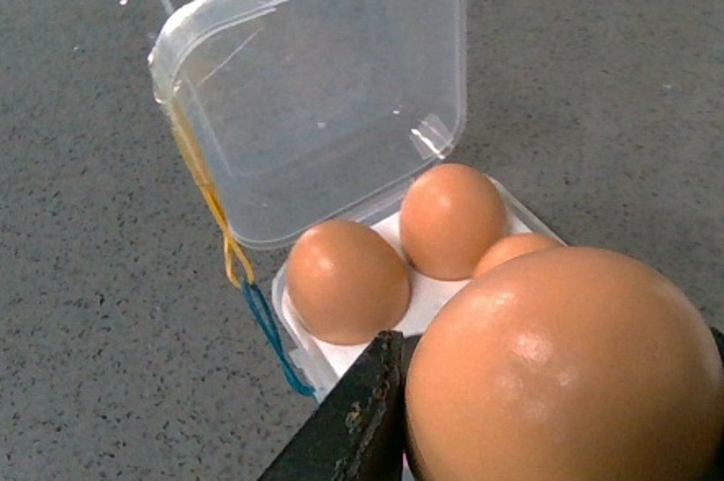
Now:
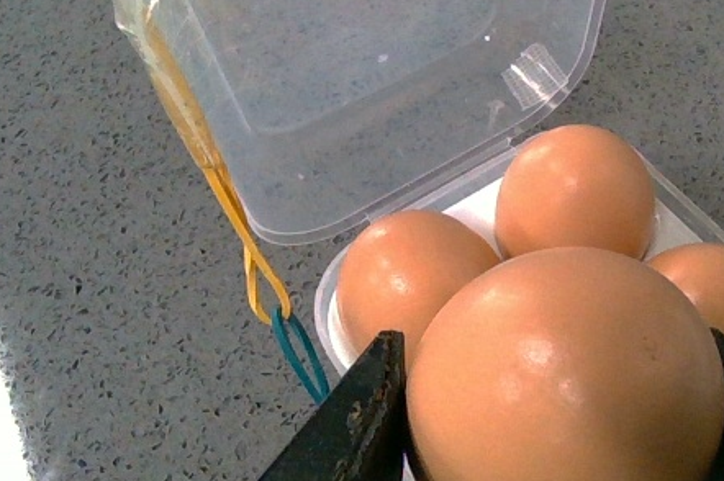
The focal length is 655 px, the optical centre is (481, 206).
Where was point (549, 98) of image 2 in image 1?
[439, 151]
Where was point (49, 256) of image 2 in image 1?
[80, 279]
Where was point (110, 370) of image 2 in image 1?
[125, 355]
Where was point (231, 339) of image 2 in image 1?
[215, 331]
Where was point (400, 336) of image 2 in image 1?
on the gripper
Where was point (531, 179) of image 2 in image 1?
[417, 199]
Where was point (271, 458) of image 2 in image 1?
[241, 407]
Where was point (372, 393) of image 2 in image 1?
on the gripper
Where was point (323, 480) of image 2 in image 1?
on the gripper
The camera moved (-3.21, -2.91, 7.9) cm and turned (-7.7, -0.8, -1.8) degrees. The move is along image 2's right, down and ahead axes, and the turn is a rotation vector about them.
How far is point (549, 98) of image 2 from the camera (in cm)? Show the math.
Same point in image 1: (439, 151)
Lens distortion: small
Corrected for the turn = (439, 151) rotated by (7.7, 0.8, 1.8) degrees = (451, 60)
Disparity in x = 451 - 549 = -98 px
Pixels from centre = 451 - 481 = -30 px
Depth = (focal length × move right - pixels from centre × move ahead) / disparity = (655 × (-3.21) - (-30) × 7.9) / (-98) = (-2102.55 - (-237)) / (-98) = -1865.55 / (-98) = 19.0 cm
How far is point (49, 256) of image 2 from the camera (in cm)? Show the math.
Same point in image 1: (80, 279)
Lens distortion: small
Corrected for the turn = (80, 279) rotated by (7.7, 0.8, 1.8) degrees = (94, 178)
Disparity in y = 178 - 256 = -78 px
Pixels from centre = 178 - 206 = -28 px
Depth = (focal length × move down - pixels from centre × move ahead) / disparity = (655 × (-2.91) - (-28) × 7.9) / (-78) = (-1906.05 - (-221.2)) / (-78) = -1684.85 / (-78) = 21.6 cm
